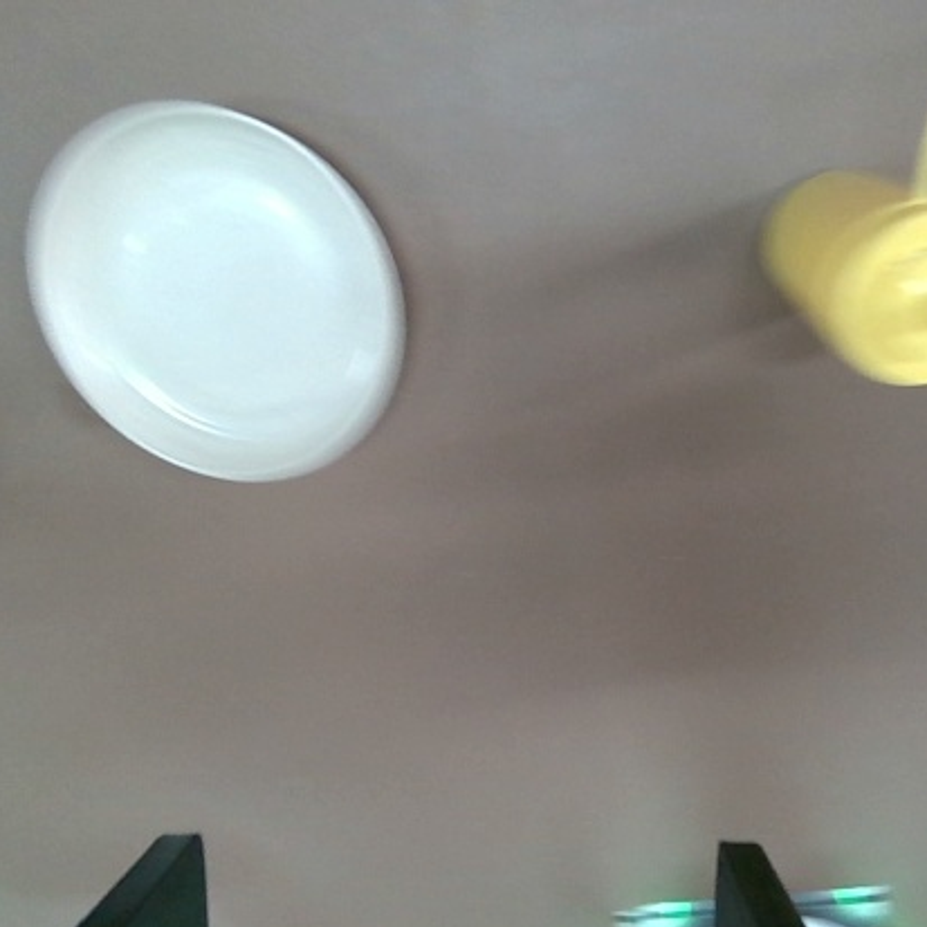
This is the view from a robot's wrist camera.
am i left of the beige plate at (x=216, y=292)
Nope.
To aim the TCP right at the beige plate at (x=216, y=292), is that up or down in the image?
Up.
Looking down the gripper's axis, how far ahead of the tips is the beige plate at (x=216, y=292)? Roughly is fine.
About 13 inches.
